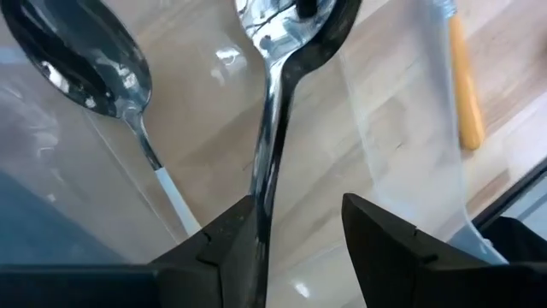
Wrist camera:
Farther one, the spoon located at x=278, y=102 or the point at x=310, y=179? the point at x=310, y=179
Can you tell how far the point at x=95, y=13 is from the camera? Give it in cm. about 10.1 cm
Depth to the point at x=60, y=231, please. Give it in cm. about 12.5 cm
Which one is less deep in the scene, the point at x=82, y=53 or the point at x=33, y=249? the point at x=82, y=53
